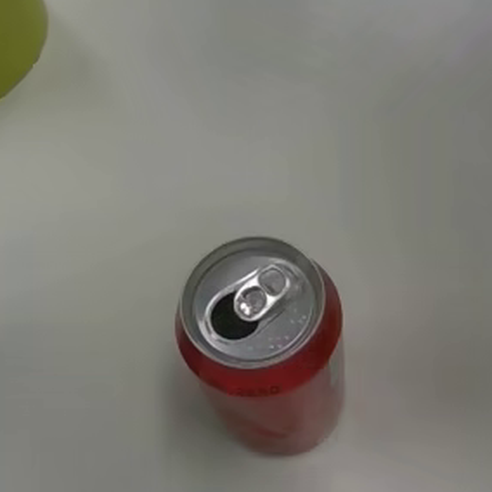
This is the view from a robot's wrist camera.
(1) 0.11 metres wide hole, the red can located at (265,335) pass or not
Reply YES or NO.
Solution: YES
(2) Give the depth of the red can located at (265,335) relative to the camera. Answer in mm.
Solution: 252 millimetres or so.
